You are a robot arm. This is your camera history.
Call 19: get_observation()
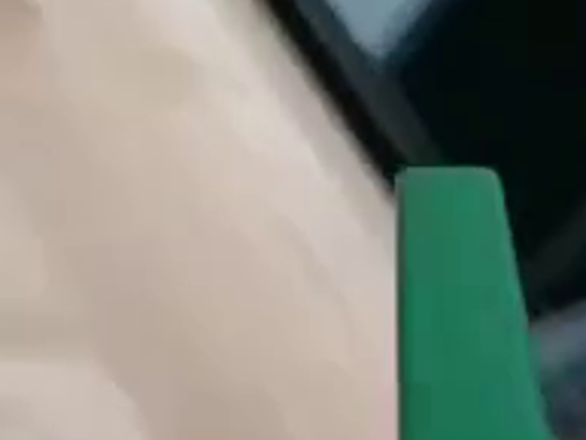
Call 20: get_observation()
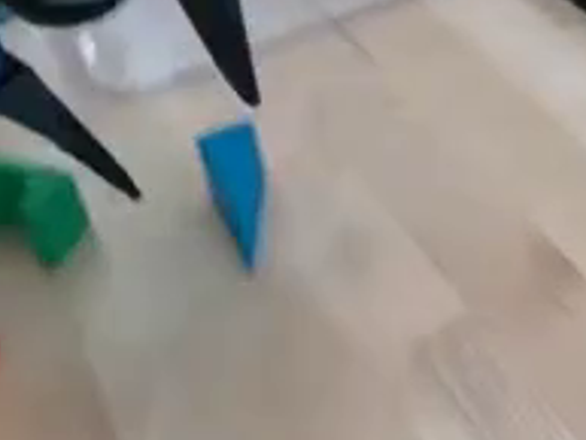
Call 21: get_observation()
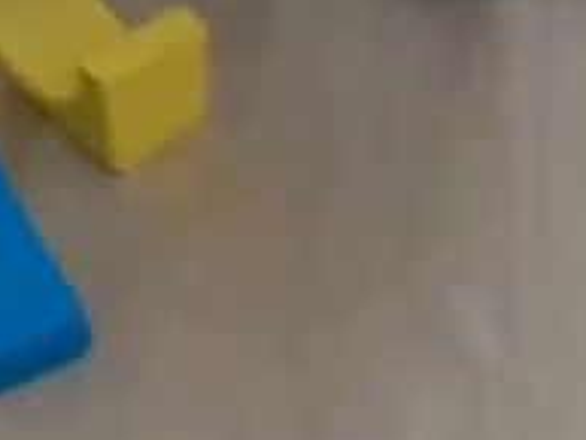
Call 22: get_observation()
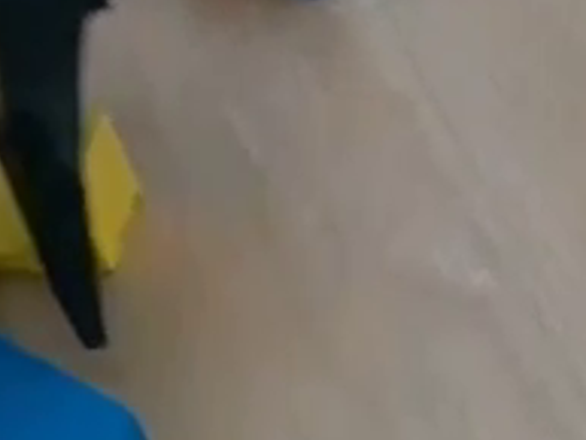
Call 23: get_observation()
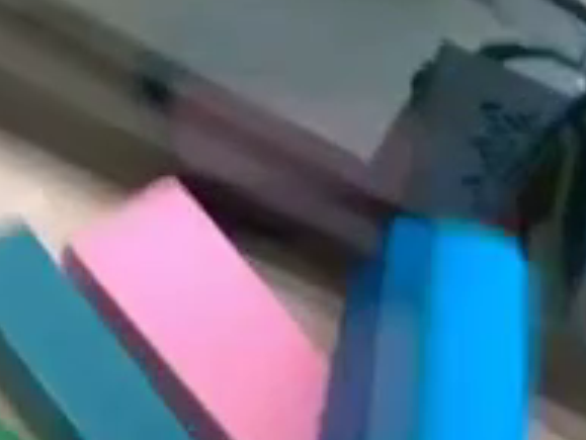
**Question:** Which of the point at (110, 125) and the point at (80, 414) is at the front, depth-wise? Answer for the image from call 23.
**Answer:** the point at (80, 414)

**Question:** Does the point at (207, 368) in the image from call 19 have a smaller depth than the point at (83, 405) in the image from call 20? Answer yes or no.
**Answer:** yes

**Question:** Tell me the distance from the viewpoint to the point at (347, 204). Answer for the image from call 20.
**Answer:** ~434 mm

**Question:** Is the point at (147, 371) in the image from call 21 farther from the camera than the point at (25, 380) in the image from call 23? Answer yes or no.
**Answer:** yes

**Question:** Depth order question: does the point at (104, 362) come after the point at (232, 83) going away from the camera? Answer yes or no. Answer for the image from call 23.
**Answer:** no

